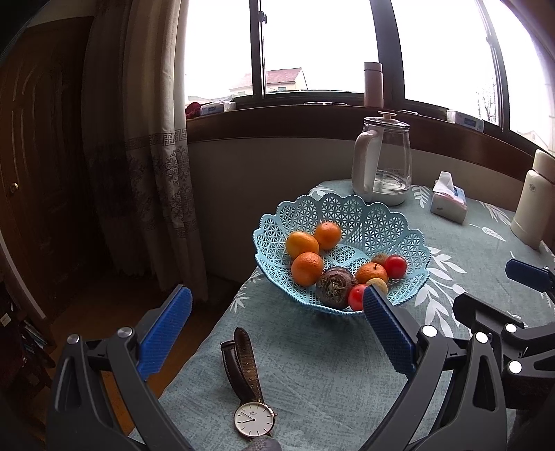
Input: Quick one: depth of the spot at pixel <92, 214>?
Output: ~104.9 cm
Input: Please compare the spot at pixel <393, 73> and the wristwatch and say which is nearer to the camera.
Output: the wristwatch
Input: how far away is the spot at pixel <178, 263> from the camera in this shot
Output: ~98.9 cm
